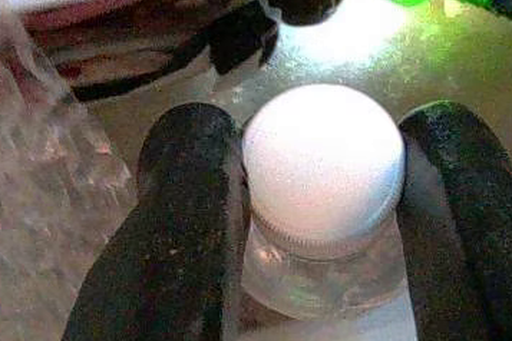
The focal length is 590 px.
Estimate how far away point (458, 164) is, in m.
0.079
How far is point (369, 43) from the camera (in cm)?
43.7
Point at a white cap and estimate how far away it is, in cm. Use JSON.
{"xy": [323, 146], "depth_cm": 9.4}
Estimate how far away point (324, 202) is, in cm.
9.0
